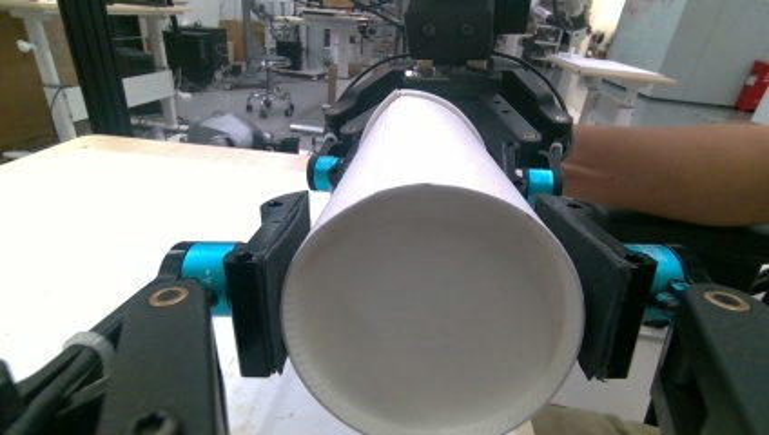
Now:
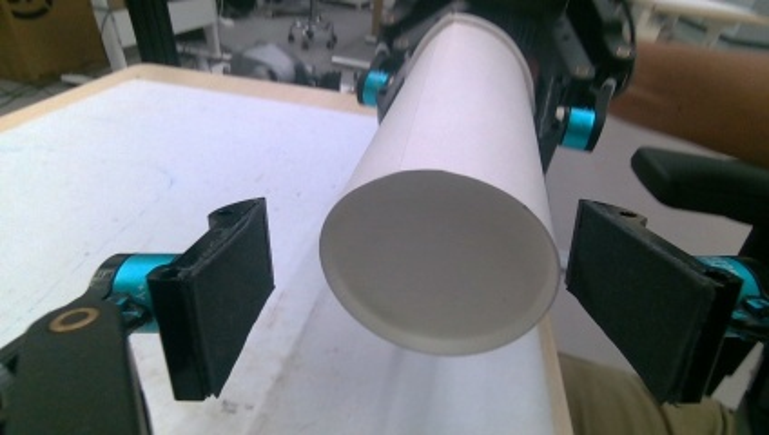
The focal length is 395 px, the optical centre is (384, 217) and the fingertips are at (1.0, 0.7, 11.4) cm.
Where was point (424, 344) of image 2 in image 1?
[360, 361]
